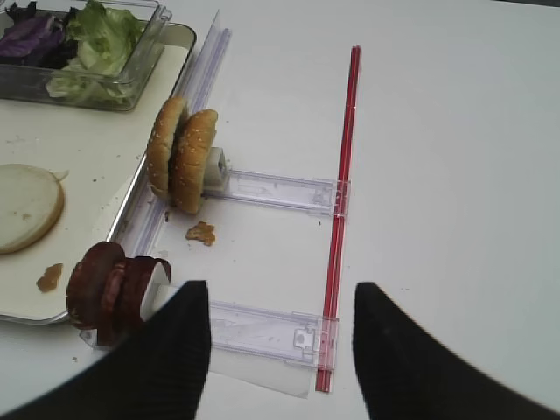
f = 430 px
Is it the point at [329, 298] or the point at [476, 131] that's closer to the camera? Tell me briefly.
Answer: Looks like the point at [329, 298].
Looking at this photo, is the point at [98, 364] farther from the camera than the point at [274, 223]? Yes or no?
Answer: No
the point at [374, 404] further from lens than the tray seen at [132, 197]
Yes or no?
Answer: No
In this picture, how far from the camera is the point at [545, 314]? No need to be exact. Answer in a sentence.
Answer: The camera is 0.34 m from the point at [545, 314].
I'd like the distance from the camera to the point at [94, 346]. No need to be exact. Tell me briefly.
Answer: Around 0.32 m.
